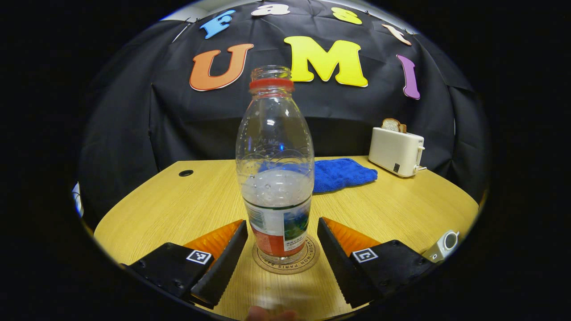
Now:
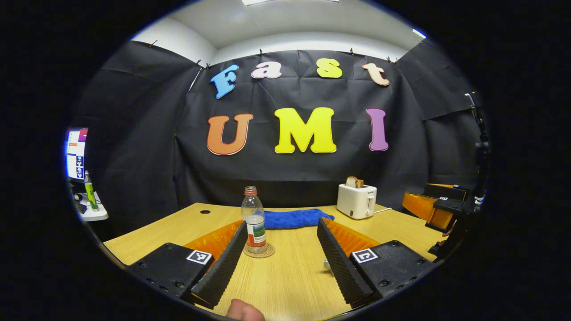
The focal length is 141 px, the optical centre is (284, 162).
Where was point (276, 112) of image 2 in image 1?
[287, 39]
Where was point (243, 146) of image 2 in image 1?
[239, 75]
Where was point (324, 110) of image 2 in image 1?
[348, 44]
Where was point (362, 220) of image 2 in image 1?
[408, 178]
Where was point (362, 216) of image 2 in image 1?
[409, 174]
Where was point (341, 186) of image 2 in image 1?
[377, 130]
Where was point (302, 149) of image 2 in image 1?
[324, 78]
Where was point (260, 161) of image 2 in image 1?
hidden
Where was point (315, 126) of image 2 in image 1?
[339, 55]
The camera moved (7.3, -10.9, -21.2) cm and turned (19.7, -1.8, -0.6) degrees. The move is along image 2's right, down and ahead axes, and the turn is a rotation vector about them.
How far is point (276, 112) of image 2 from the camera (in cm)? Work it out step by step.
Same point in image 1: (287, 39)
Lens distortion: too large to triangulate
Depth ≈ 74.8 cm
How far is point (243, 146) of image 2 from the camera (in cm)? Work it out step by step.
Same point in image 1: (239, 75)
Lens distortion: too large to triangulate
Depth ≈ 73.9 cm
